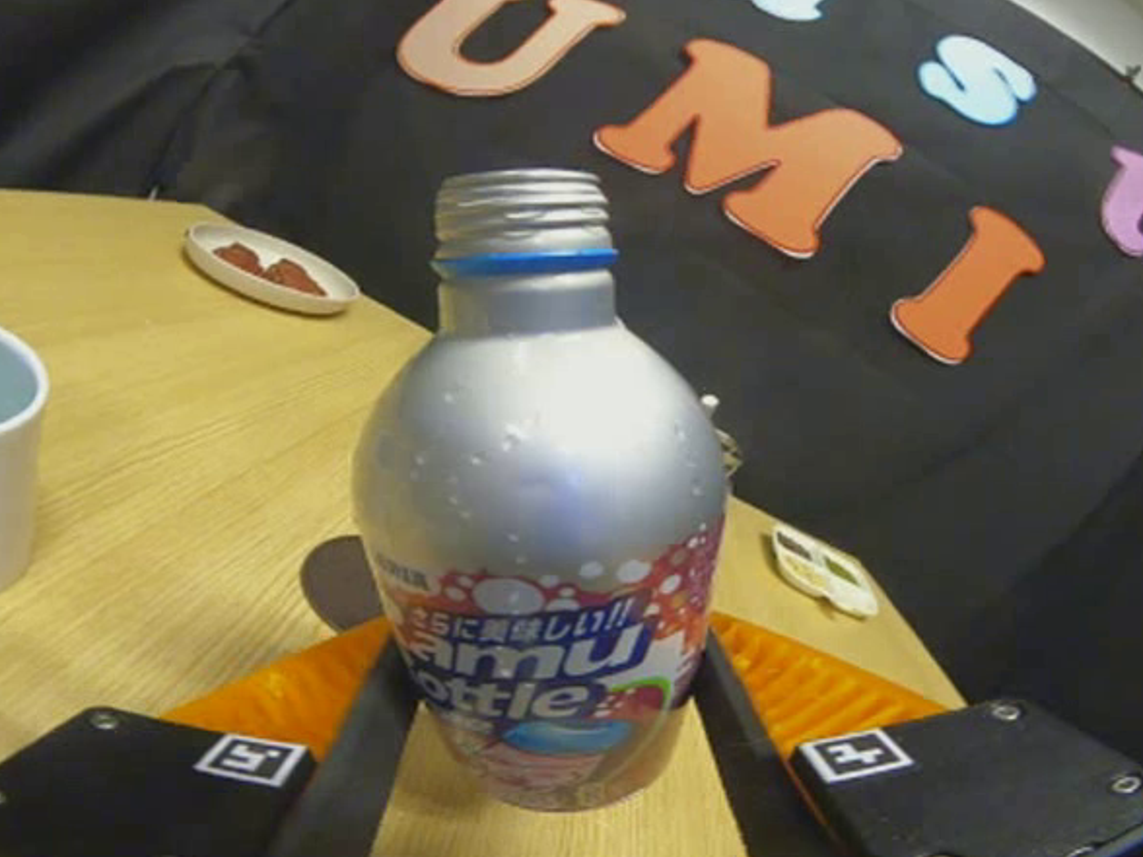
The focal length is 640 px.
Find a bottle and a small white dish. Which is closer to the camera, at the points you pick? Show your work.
Bottle: at (541, 467), depth ≈ 9.0 cm
Small white dish: at (290, 298), depth ≈ 59.1 cm
Compare the depths: 9.0 < 59.1
Answer: bottle
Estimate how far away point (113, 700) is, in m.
0.158
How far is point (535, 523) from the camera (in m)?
0.089
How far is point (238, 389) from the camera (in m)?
0.417
